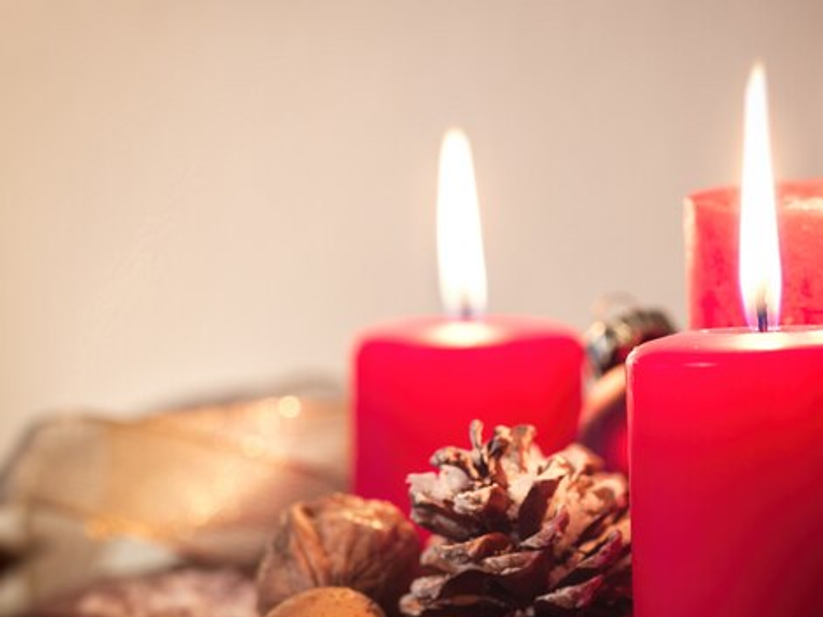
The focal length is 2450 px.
the nut shell located at column 341, row 553 range from camera	58 cm
sensor-to-pine cone located at column 521, row 558 distance	54 cm
depth reading for the lit candle located at column 753, row 490	51 cm
the point at column 771, row 460 vs the point at column 166, row 523 farther	the point at column 166, row 523
the point at column 781, row 425 distance from lens	51 cm
depth to the point at column 582, row 502	55 cm
estimated 3D distance, the pine cone located at column 521, row 558 to the lit candle located at column 753, row 490	6 cm
